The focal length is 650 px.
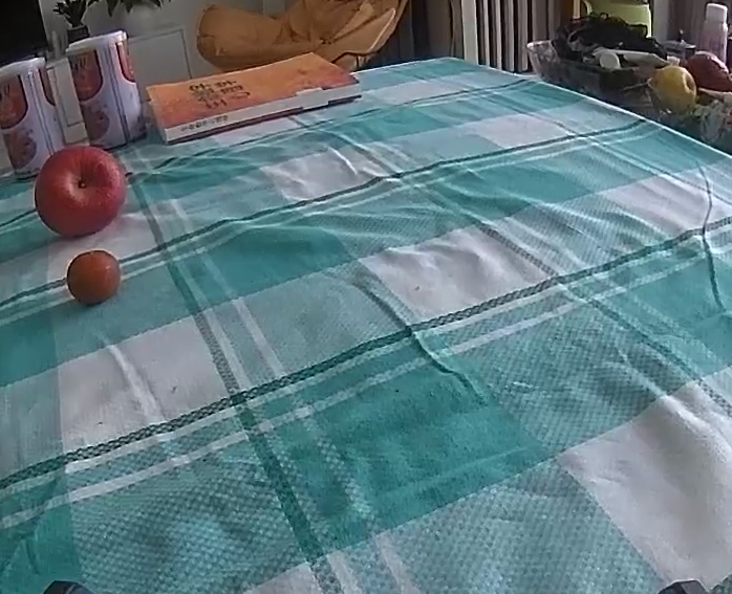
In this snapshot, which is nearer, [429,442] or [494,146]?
[429,442]

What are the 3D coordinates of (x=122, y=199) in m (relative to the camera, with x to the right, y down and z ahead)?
(-0.176, -0.075, 0.443)

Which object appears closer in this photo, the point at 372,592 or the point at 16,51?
the point at 372,592

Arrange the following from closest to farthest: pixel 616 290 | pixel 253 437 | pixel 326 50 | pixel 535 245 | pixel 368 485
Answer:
pixel 368 485
pixel 253 437
pixel 616 290
pixel 535 245
pixel 326 50

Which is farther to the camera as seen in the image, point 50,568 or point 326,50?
point 326,50

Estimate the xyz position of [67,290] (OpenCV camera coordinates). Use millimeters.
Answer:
(-186, -9, 375)

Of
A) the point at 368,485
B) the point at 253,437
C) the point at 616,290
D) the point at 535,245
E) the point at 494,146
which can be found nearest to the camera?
the point at 368,485

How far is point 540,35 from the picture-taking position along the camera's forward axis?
2.077m

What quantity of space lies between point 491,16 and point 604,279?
224.0 centimetres

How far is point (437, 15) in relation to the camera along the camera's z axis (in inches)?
96.04

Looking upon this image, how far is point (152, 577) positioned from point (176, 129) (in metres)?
0.487

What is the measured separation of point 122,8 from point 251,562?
2967 millimetres

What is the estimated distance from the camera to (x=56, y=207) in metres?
0.416

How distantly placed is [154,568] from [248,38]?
213.2 cm

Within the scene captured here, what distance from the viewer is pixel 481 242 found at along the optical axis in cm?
36.4

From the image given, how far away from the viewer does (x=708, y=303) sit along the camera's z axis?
0.296 m

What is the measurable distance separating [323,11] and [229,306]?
2.133 m

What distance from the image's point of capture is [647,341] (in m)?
0.273

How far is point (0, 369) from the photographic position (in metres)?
0.308

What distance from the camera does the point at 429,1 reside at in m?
2.434

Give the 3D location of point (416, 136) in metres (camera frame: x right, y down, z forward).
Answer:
(0.042, -0.136, 0.532)

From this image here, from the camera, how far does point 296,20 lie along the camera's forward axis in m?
2.240

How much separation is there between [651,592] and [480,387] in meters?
0.111
